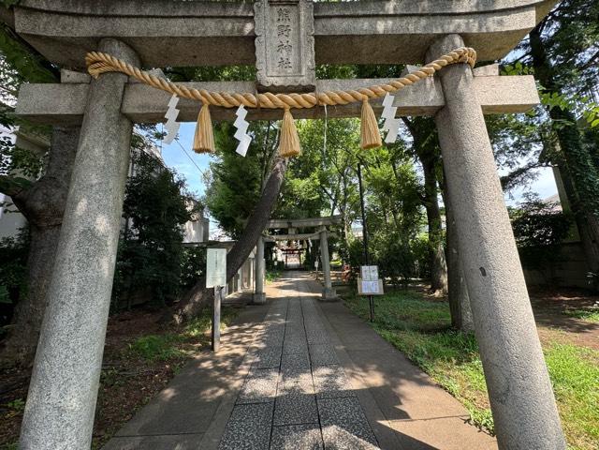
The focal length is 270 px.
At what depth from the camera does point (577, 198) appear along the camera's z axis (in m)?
9.62

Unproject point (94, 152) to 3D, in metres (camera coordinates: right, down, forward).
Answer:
(-1.46, -0.52, 1.92)

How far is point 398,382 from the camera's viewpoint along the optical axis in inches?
139

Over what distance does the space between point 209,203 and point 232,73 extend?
42.4 ft

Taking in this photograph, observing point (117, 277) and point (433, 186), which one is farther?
point (433, 186)

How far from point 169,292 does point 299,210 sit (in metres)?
14.7

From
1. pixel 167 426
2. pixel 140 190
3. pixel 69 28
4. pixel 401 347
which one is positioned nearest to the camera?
pixel 69 28

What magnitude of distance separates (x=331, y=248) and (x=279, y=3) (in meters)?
25.7

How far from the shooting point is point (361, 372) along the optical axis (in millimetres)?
3893

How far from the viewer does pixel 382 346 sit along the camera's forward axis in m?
5.06

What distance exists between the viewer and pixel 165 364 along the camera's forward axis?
14.7ft

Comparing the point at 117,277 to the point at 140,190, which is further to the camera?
the point at 140,190

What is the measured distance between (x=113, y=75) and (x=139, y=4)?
60 cm

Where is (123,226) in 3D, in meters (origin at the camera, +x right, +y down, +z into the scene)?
(-6.44, 0.05, 9.86)

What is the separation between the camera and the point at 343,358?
448cm

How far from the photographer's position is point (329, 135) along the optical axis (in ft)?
50.9

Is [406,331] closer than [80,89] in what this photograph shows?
No

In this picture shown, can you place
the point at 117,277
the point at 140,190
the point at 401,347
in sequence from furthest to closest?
the point at 140,190, the point at 117,277, the point at 401,347

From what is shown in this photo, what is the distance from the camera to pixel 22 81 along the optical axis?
431 cm

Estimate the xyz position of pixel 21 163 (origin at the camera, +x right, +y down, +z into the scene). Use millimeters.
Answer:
(-5528, -1217, 5363)

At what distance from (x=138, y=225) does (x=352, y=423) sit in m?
8.91

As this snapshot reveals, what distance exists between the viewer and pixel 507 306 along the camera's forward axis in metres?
1.74

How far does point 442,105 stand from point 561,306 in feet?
33.1
